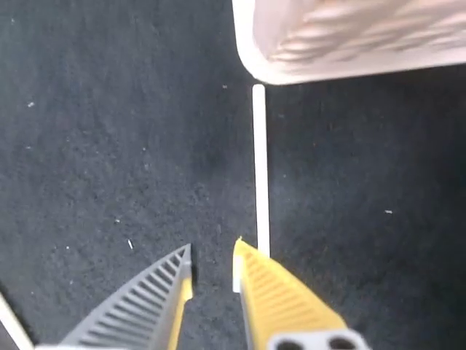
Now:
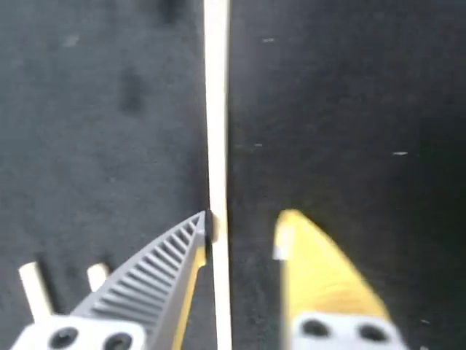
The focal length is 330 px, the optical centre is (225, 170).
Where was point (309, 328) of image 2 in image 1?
on the gripper
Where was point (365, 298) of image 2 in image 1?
on the gripper
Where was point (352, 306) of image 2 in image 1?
on the gripper
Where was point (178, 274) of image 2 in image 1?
on the gripper
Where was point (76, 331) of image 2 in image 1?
out of view
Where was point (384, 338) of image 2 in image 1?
on the gripper
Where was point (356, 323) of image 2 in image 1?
on the gripper
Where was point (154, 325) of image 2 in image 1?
on the gripper
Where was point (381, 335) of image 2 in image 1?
on the gripper
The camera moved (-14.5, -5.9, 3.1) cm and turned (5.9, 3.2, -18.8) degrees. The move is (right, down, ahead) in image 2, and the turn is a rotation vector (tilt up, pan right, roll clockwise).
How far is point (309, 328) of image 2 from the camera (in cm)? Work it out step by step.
Same point in image 1: it moves with the camera, so can't triangulate
Depth by eye ≈ 7.6 cm
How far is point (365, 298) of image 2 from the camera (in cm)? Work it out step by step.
Same point in image 1: it moves with the camera, so can't triangulate
Depth by eye ≈ 8.7 cm
